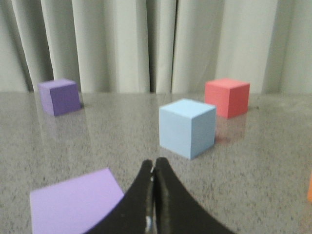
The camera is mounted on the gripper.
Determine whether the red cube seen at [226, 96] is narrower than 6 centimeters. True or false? false
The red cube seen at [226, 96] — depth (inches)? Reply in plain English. Along the camera's viewing axis, the red cube seen at [226, 96] is 17.9 inches out.
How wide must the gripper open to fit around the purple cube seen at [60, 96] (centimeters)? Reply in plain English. To grasp the purple cube seen at [60, 96], the gripper must open about 8.2 centimeters.
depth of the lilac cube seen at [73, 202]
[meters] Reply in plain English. Looking through the camera, the lilac cube seen at [73, 202] is about 0.170 meters away.
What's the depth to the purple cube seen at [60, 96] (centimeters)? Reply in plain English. The purple cube seen at [60, 96] is at a depth of 49.7 centimeters.
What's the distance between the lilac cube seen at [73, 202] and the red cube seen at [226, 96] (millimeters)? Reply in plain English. The 3D distance between the lilac cube seen at [73, 202] and the red cube seen at [226, 96] comes to 355 millimeters.
